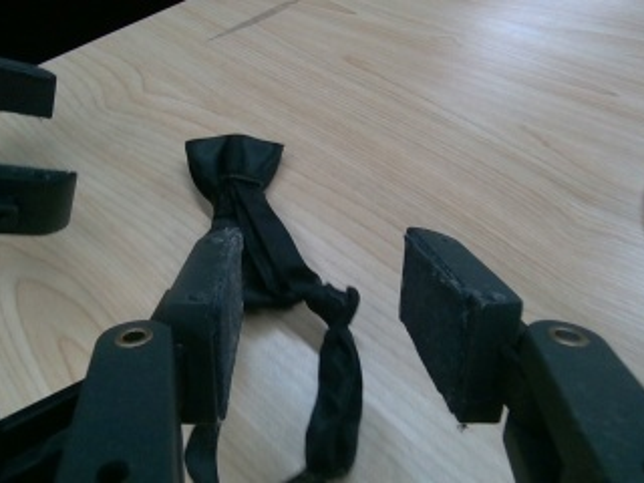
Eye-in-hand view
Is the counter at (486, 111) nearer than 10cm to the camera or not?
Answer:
no
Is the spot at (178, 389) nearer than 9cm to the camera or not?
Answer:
yes
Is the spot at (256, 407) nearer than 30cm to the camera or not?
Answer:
yes
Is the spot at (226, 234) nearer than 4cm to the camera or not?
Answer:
no
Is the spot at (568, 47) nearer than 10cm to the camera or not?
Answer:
no
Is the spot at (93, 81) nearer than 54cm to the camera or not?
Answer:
yes
